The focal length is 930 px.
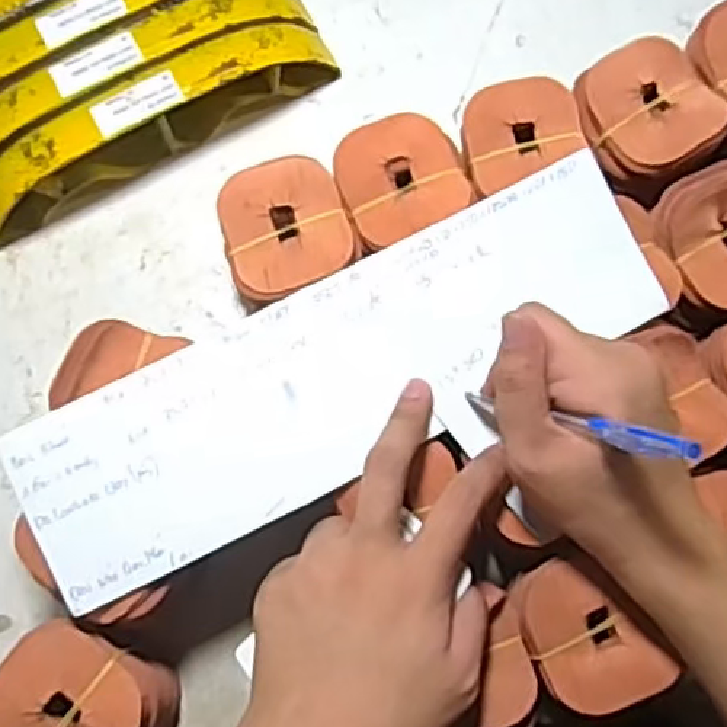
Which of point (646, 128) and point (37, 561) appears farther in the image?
point (646, 128)

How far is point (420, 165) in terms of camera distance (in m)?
0.490

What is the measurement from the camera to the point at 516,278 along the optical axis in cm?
46.4

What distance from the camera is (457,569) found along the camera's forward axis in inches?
16.26

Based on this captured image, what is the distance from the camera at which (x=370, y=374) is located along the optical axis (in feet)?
1.510

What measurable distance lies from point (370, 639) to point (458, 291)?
174 millimetres

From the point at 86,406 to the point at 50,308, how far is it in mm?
127

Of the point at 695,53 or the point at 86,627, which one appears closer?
the point at 86,627

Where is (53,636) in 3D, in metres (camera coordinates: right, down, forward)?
(-0.144, 0.126, 0.434)

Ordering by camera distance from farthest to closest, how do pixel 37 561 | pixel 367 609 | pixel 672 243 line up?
1. pixel 672 243
2. pixel 37 561
3. pixel 367 609

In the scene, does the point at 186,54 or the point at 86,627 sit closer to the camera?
the point at 86,627

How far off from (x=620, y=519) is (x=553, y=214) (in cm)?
15.8

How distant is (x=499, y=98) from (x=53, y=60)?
0.253 m

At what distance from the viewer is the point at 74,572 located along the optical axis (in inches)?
17.01

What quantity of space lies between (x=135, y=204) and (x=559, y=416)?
0.303 meters

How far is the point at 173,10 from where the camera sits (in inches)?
20.90

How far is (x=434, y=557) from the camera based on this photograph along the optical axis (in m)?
0.404

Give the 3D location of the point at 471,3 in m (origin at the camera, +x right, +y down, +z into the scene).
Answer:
(0.070, -0.232, 0.595)

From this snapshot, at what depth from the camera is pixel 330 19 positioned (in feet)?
1.942

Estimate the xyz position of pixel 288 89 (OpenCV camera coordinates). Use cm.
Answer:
(-4.5, -16.6, 55.8)

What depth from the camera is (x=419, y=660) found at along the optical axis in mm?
389

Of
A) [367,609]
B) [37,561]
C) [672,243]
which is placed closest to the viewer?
[367,609]

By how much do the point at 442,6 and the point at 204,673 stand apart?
431 millimetres
